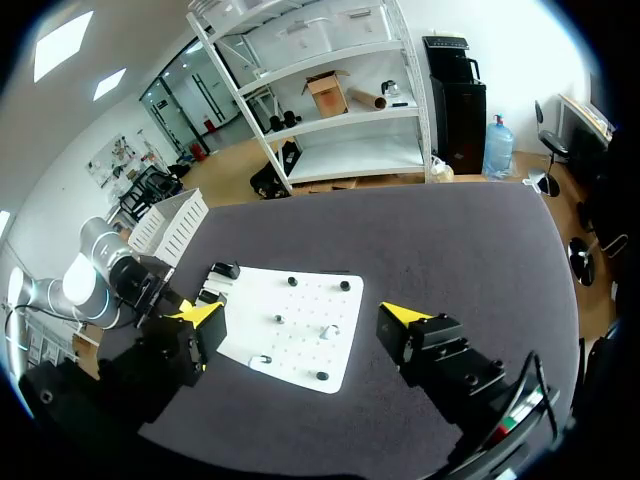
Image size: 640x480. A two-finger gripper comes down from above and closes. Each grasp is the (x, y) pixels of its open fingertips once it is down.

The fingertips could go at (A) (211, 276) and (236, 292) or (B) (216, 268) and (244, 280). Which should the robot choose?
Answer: B

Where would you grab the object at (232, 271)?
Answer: [[218, 286], [228, 259]]

